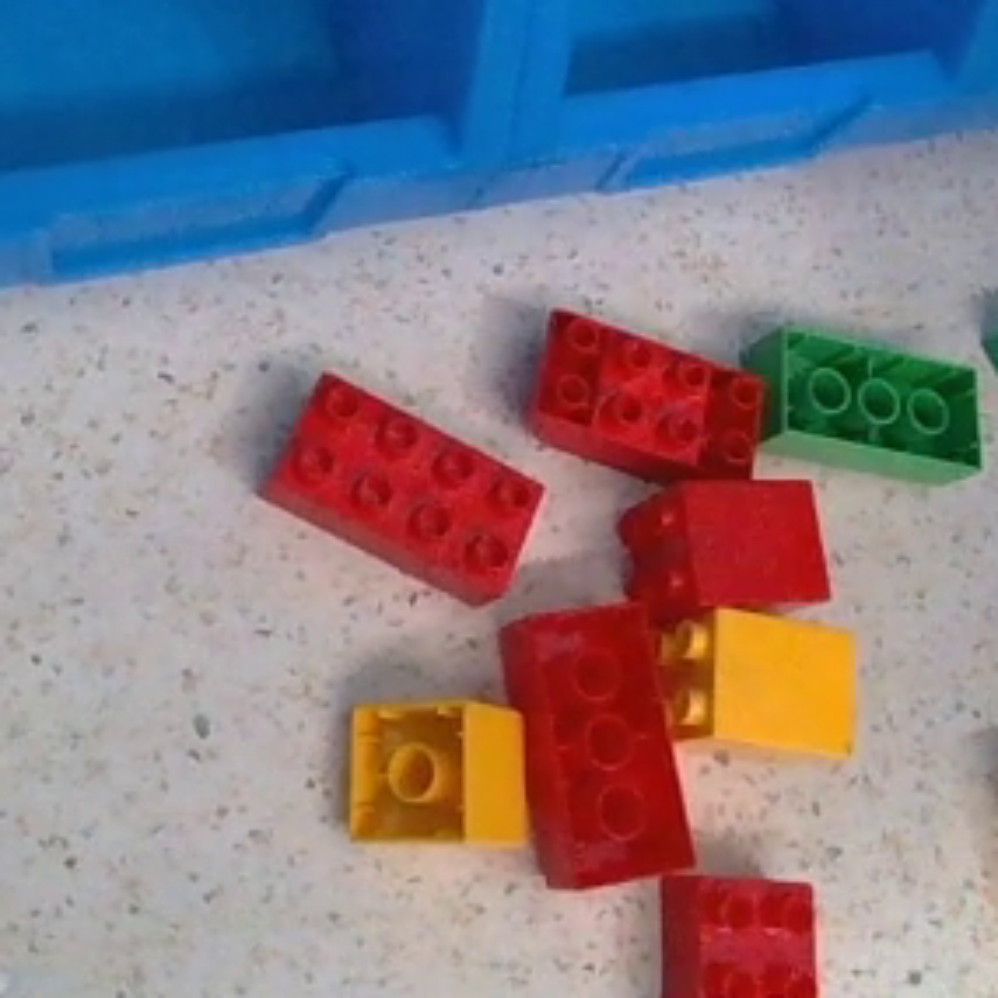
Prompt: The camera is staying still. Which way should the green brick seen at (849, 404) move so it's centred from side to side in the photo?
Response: left

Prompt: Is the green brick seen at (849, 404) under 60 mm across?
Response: Yes.

